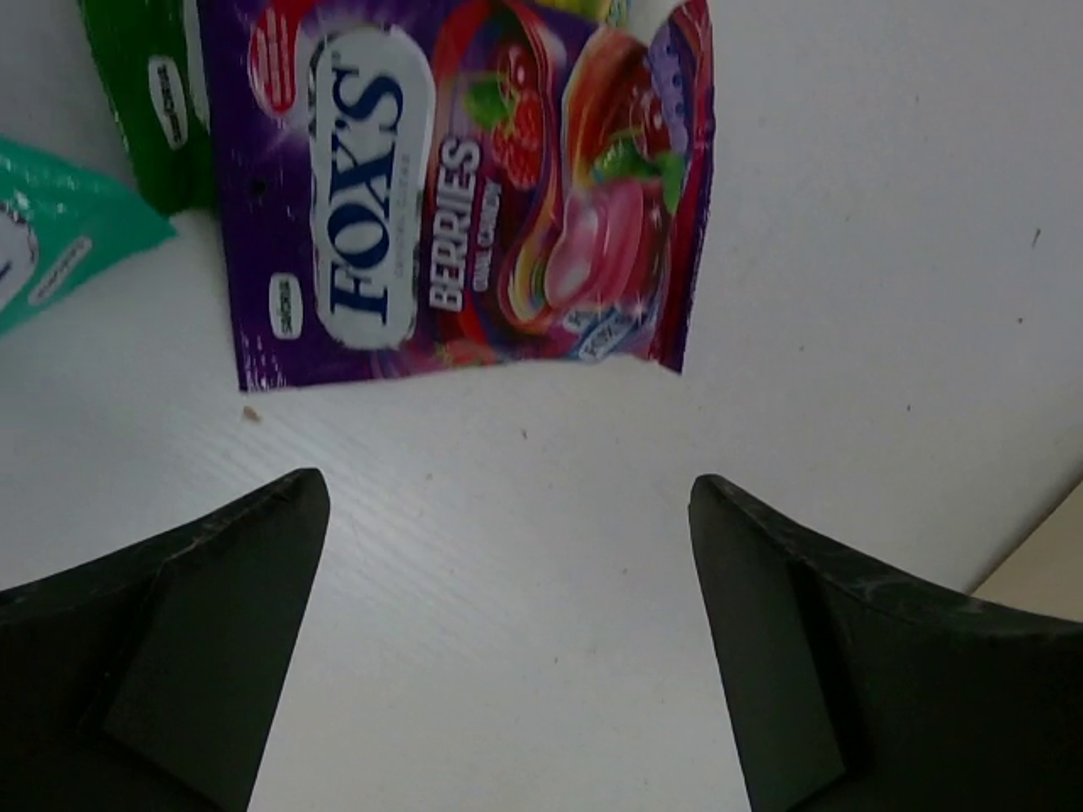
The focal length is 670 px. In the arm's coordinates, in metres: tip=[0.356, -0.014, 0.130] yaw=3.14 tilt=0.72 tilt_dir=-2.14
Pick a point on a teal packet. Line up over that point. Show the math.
Teal packet: at (49, 237)
Spot straight below the gripper: (394, 381)
Gap right in the image: about -0.092 m
Gap up in the image: about 0.054 m
Image right, in the arm's axes = (cos(yaw), sin(yaw)) = (cos(3.14), sin(3.14)) = (-1.000, 0.002)
Image up, in the arm's axes = (-sin(yaw), cos(yaw)) = (-0.002, -1.000)
Move = gap right * image right + gap up * image up = -0.092 * (-1.000, 0.002) + 0.054 * (-0.002, -1.000) = (0.092, -0.054) m
Target = tip + move = (0.356, -0.014) + (0.092, -0.054) = (0.448, -0.068) m
Length of the move = sqrt(0.092^2 + (-0.054)^2) = 0.107 m
Lined up to begin with (within 0.02 m)? 0.107 >= 0.02, so no
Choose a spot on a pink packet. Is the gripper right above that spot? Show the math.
Pink packet: at (457, 188)
Spot straight below the gripper: (394, 381)
Gap right in the image: about 0.012 m
Gap up in the image: about 0.065 m
Image right, in the arm's axes = (cos(yaw), sin(yaw)) = (cos(3.14), sin(3.14)) = (-1.000, 0.002)
Image up, in the arm's axes = (-sin(yaw), cos(yaw)) = (-0.002, -1.000)
Move = gap right * image right + gap up * image up = 0.012 * (-1.000, 0.002) + 0.065 * (-0.002, -1.000) = (-0.012, -0.065) m
Target = tip + move = (0.356, -0.014) + (-0.012, -0.065) = (0.344, -0.079) m
Length of the move = sqrt((-0.012)^2 + (-0.065)^2) = 0.066 m
Lined up (within 0.02 m)? 0.066 >= 0.02, so no
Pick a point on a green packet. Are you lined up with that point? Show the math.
Green packet: at (144, 102)
Spot straight below the gripper: (394, 381)
Gap right in the image: about -0.066 m
Gap up in the image: about 0.089 m
Image right, in the arm's axes = (cos(yaw), sin(yaw)) = (cos(3.14), sin(3.14)) = (-1.000, 0.002)
Image up, in the arm's axes = (-sin(yaw), cos(yaw)) = (-0.002, -1.000)
Move = gap right * image right + gap up * image up = -0.066 * (-1.000, 0.002) + 0.089 * (-0.002, -1.000) = (0.066, -0.089) m
Target = tip + move = (0.356, -0.014) + (0.066, -0.089) = (0.422, -0.103) m
Length of the move = sqrt(0.066^2 + (-0.089)^2) = 0.111 m
Lined up (within 0.02 m)? 0.111 >= 0.02, so no
